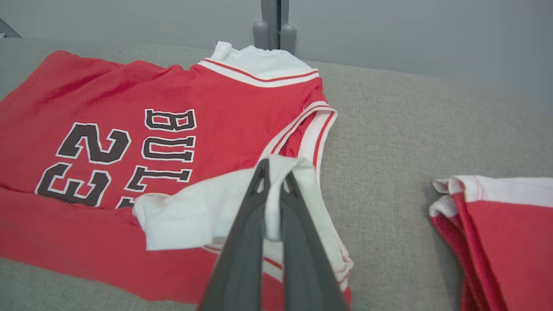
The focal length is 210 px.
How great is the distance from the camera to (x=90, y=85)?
0.242 m

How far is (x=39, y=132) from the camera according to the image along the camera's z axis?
220 mm

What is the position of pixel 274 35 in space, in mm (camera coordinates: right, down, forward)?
(-5, -299, 531)

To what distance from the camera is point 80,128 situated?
8.82 inches

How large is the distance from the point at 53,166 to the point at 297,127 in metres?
0.248

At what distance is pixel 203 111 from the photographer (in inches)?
9.07

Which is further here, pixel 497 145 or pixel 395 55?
pixel 395 55

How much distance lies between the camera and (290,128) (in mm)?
213

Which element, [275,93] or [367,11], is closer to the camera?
[275,93]

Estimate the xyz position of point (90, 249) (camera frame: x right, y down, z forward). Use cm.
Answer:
(-14.8, 7.6, 16.3)

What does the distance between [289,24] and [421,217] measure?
1.614ft

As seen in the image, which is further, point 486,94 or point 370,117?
point 486,94

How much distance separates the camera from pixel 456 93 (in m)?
0.263

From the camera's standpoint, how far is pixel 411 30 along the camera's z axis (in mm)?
450

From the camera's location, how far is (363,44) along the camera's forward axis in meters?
0.502

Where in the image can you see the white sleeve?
(195, 211)

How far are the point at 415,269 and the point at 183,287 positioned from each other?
7.14 inches

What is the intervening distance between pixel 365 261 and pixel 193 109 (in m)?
0.219
